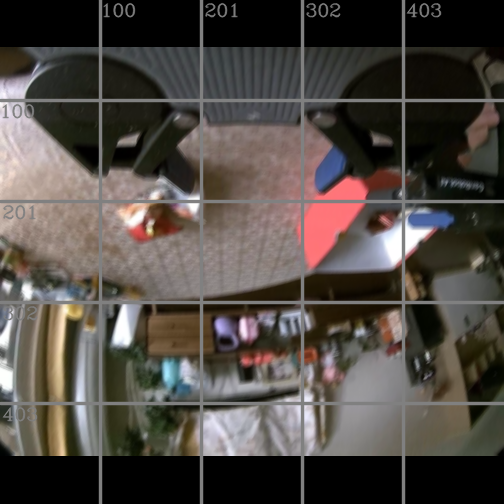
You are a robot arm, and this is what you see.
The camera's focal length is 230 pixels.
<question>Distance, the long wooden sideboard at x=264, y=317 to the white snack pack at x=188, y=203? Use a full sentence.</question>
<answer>The estimated distance from the white snack pack at x=188, y=203 to the long wooden sideboard at x=264, y=317 is 1.58m.</answer>
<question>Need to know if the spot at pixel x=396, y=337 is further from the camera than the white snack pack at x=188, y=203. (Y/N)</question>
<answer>Y</answer>
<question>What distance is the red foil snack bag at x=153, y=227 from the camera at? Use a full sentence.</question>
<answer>The red foil snack bag at x=153, y=227 appears at a camera distance of 0.36m.</answer>
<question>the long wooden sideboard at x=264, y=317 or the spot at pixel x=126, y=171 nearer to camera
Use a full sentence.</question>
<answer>Depth-wise, of the long wooden sideboard at x=264, y=317 and the spot at pixel x=126, y=171, the nearer is the spot at pixel x=126, y=171.</answer>
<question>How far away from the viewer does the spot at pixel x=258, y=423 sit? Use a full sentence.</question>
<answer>From the viewpoint of this photo, the spot at pixel x=258, y=423 is 1.41m away.</answer>
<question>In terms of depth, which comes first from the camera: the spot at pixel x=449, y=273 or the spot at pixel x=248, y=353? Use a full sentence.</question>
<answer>Of the spot at pixel x=449, y=273 and the spot at pixel x=248, y=353, the shallower in depth is the spot at pixel x=248, y=353.</answer>
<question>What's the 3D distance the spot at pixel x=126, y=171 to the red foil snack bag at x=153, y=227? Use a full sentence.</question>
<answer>The straight-line distance between the spot at pixel x=126, y=171 and the red foil snack bag at x=153, y=227 is 0.10m.</answer>
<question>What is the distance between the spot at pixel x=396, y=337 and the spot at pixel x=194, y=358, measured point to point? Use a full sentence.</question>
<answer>The spot at pixel x=396, y=337 and the spot at pixel x=194, y=358 are 1.93m apart.</answer>
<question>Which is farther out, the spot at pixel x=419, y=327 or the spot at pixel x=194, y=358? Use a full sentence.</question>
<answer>Between the spot at pixel x=419, y=327 and the spot at pixel x=194, y=358, the object deeper in the scene is the spot at pixel x=419, y=327.</answer>
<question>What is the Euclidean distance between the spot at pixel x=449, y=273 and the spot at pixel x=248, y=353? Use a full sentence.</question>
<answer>The distance of the spot at pixel x=449, y=273 from the spot at pixel x=248, y=353 is about 2.94m.</answer>
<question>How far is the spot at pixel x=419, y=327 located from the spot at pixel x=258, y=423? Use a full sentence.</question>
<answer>A straight line from the spot at pixel x=419, y=327 to the spot at pixel x=258, y=423 would be 1.82m long.</answer>
